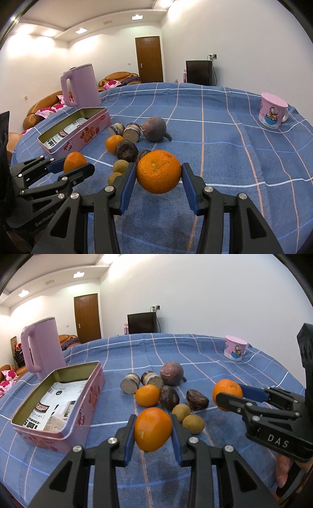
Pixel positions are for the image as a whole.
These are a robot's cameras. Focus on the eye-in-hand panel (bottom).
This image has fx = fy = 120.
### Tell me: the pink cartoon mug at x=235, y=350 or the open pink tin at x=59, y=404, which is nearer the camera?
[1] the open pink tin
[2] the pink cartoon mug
[1]

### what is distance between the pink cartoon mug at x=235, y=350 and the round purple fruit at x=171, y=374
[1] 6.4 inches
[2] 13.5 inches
[2]

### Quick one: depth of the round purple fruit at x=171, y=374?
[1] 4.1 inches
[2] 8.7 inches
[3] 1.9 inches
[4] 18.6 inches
[2]

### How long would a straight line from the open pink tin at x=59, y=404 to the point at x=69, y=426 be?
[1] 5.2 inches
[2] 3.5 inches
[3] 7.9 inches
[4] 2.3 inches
[1]

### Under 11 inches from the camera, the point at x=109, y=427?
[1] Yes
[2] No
[1]

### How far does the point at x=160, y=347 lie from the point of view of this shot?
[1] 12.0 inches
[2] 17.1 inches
[2]

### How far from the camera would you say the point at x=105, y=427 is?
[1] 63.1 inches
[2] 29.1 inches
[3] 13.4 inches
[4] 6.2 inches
[4]

